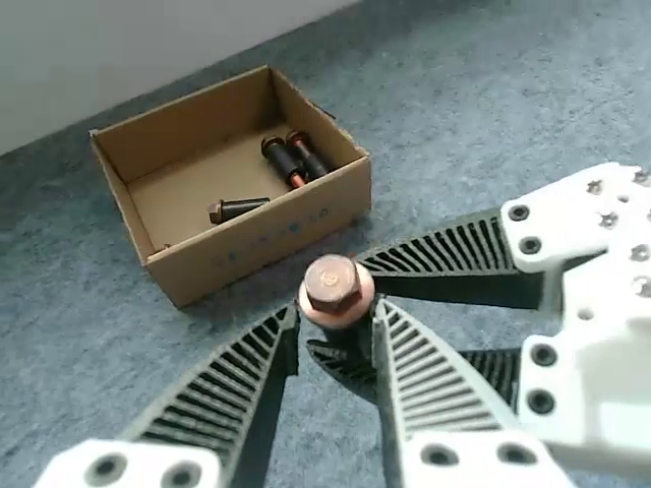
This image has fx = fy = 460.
Q1. Order pixel (x=535, y=349) and pixel (x=170, y=88) by distance to the camera: which is closest?
A1. Pixel (x=535, y=349).

Q2. How far does the camera sit from pixel (x=468, y=117)?
A2. Approx. 388 mm.

Q3. How far into the scene is pixel (x=616, y=317), counting from the camera?
A3. Approx. 92 mm.

